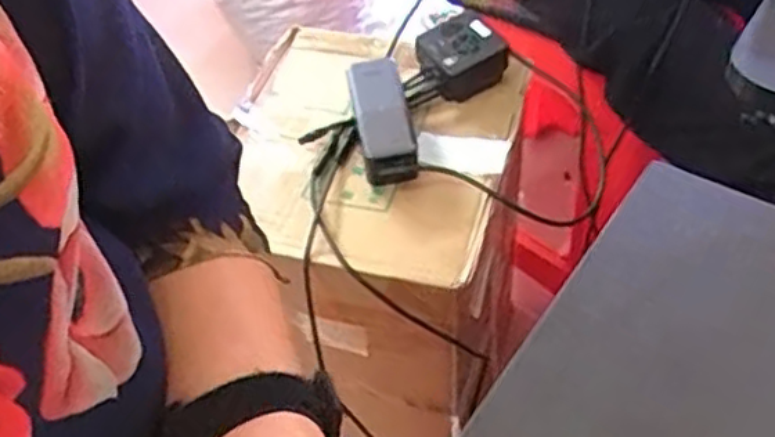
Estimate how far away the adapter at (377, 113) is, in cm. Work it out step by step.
Endpoints: (371, 59), (398, 183)
Real span ≈ 12.7 cm
Span in the image = √((398 - 371)² + (183 - 59)²) = 127 px
Focal length ≈ 810 px
Depth = focal length × real span / span in the image = 810 × 12.7 / 127 = 81.0 cm
